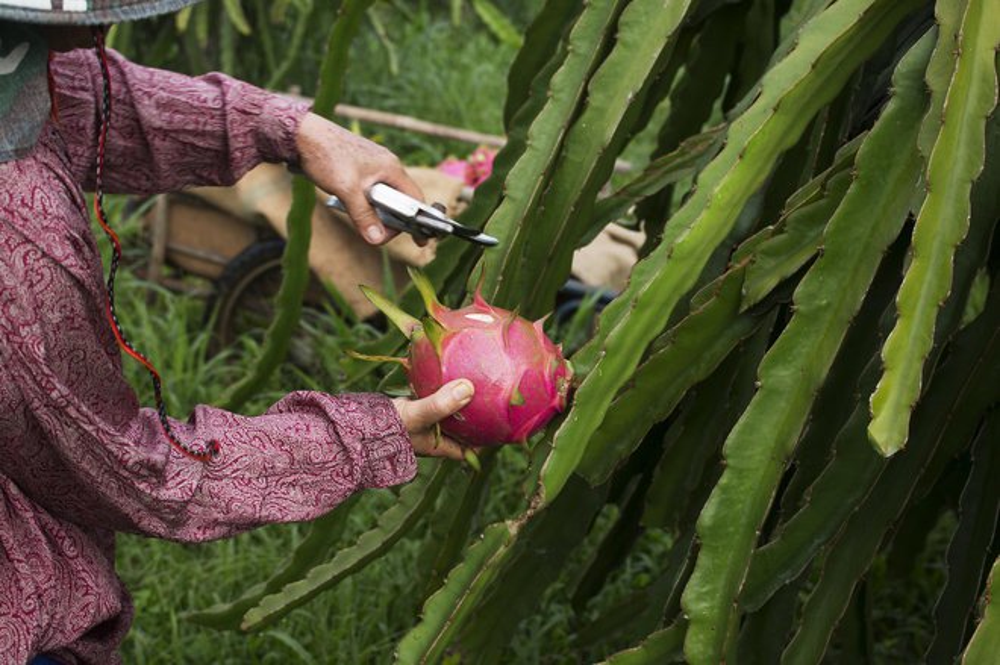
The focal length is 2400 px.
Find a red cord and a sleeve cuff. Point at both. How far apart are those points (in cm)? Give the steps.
Red cord: at (114, 270), depth ~ 203.0 cm
Sleeve cuff: at (382, 444), depth ~ 206.1 cm
Gap across the image ~ 27.0 cm
Depth gap = 206.1 - 203.0 = 3.1 cm
Distance = sqrt(gap across the image**2 + depth gap**2) = sqrt(27.0**2 + 3.1**2) = 27.2 cm
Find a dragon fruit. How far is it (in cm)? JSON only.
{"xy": [485, 362], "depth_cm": 201.3}
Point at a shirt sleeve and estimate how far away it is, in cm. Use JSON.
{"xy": [170, 124], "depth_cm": 219.8}
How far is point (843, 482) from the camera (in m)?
2.165
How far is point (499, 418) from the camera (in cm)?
202.5
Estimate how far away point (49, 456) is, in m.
1.968
